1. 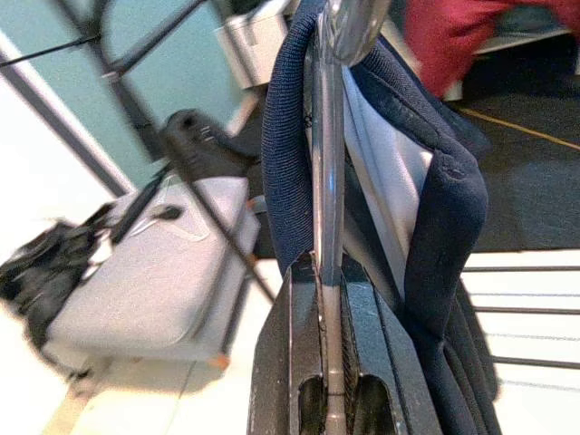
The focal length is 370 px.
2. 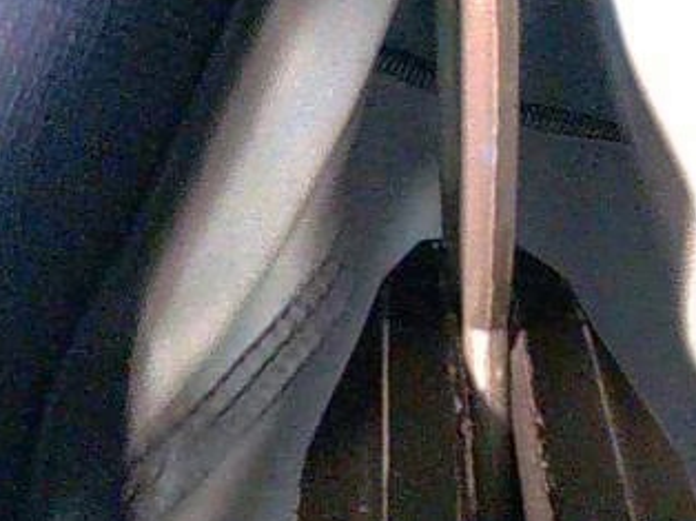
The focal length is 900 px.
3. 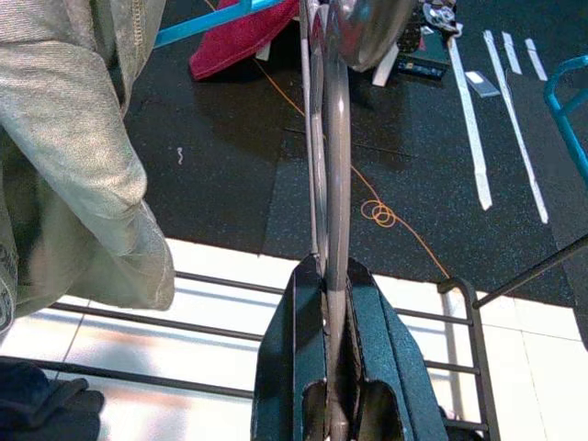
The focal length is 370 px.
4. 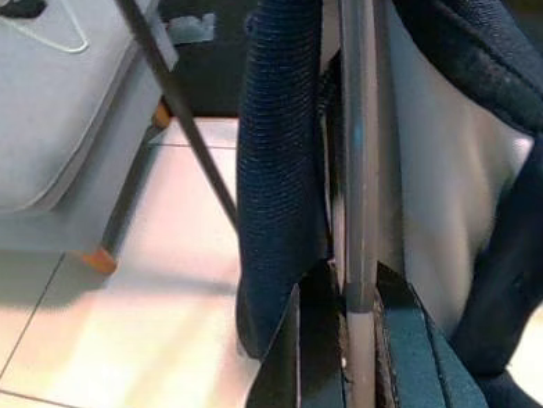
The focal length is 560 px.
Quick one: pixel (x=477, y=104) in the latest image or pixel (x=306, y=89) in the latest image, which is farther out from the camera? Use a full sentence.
Ranking pixel (x=306, y=89) in the latest image and pixel (x=477, y=104) in the latest image by depth, the farther comes out as pixel (x=477, y=104) in the latest image.

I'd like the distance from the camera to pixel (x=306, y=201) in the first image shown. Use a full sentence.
Pixel (x=306, y=201) in the first image shown is at a depth of 113 mm.

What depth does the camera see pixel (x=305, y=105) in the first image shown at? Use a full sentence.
As far as I can tell, pixel (x=305, y=105) in the first image shown is 108 mm from the camera.

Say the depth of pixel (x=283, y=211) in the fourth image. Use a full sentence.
Looking through the camera, pixel (x=283, y=211) in the fourth image is about 104 mm away.

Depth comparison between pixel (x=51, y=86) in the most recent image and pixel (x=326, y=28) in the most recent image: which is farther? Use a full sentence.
Between pixel (x=326, y=28) in the most recent image and pixel (x=51, y=86) in the most recent image, the one that lies farther from the camera is pixel (x=51, y=86) in the most recent image.

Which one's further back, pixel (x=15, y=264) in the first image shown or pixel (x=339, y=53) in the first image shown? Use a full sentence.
Comparing how far pixel (x=15, y=264) in the first image shown and pixel (x=339, y=53) in the first image shown are from the camera, the farther is pixel (x=15, y=264) in the first image shown.

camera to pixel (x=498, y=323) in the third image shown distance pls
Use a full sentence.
The camera is separated from pixel (x=498, y=323) in the third image shown by 986 mm.

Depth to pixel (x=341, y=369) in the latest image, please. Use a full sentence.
The estimated depth of pixel (x=341, y=369) in the latest image from the camera is 74 mm.

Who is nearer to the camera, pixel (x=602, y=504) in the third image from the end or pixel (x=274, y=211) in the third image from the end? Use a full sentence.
In the comparison between pixel (x=602, y=504) in the third image from the end and pixel (x=274, y=211) in the third image from the end, the closer to the camera is pixel (x=602, y=504) in the third image from the end.

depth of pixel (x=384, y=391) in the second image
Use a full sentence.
Pixel (x=384, y=391) in the second image appears at a camera distance of 76 mm.

